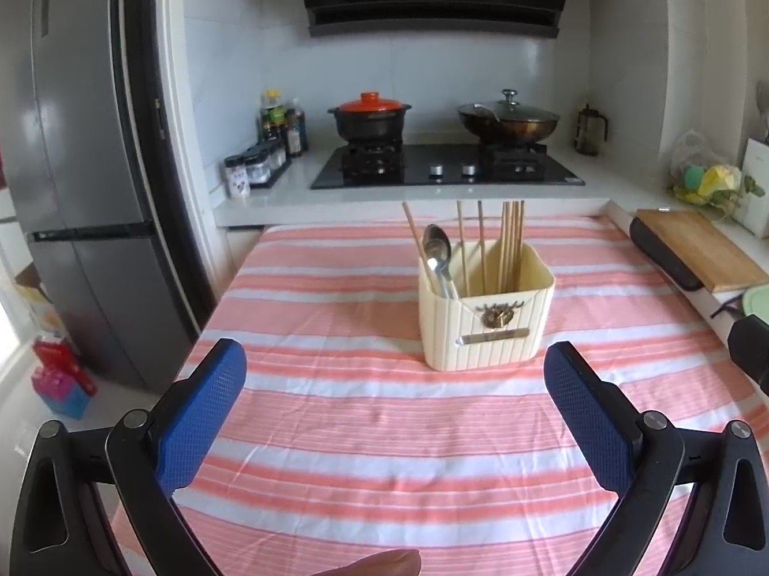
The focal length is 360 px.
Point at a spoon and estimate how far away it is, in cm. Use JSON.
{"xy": [436, 243], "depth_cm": 48.1}
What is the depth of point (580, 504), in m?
0.258
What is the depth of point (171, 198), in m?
0.750
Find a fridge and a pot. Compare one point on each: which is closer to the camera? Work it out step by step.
Fridge: pixel (102, 170), depth ~ 72.5 cm
Pot: pixel (372, 119), depth ~ 96.8 cm
Comparison: 72.5 < 96.8
Closer: fridge
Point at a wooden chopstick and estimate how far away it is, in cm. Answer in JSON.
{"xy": [465, 269], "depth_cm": 50.2}
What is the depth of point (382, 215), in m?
0.838
